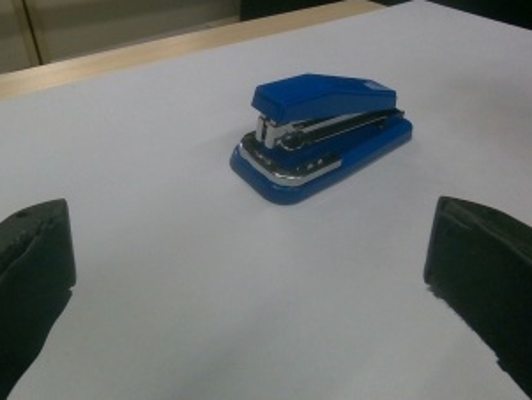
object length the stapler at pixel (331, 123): 12 cm.
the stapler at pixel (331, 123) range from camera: 24 cm.
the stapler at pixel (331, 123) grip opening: 7 cm.
